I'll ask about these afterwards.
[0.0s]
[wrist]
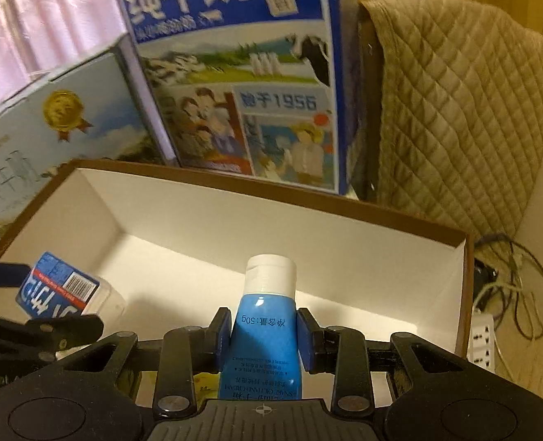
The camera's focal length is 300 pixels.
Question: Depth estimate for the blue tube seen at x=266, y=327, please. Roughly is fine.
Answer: 5 inches

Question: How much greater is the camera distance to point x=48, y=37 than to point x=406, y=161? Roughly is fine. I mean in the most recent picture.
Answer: 16 inches

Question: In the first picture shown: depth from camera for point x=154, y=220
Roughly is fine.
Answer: 11 inches

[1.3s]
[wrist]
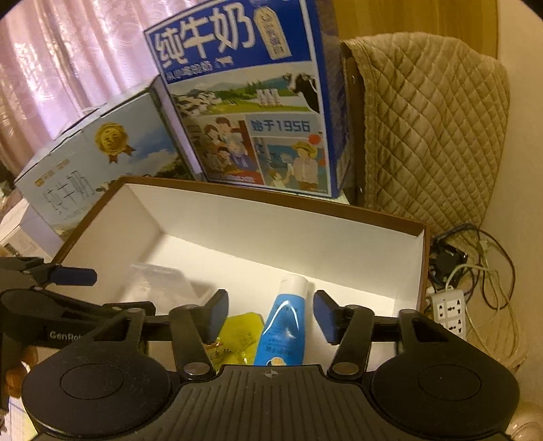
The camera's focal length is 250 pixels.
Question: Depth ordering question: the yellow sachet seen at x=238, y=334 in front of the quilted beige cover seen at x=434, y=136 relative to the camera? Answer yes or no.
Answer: yes

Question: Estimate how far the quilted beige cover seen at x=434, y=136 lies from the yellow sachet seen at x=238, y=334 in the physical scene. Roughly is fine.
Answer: 18 inches

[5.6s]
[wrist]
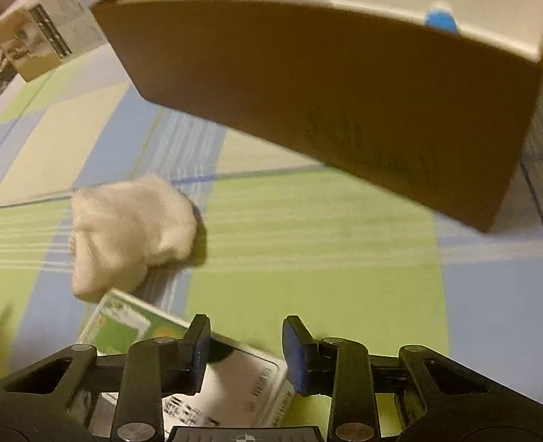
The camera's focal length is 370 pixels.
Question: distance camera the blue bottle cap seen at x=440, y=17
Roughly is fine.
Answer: 11 inches

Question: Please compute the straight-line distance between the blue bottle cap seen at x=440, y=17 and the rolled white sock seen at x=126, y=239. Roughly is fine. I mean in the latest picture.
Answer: 13 inches

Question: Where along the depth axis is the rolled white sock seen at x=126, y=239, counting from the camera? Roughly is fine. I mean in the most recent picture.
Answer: 8 inches

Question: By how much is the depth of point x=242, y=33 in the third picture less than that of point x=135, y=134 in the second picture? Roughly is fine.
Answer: 3 inches

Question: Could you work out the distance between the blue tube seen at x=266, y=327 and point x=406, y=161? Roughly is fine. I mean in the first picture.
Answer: 14 inches

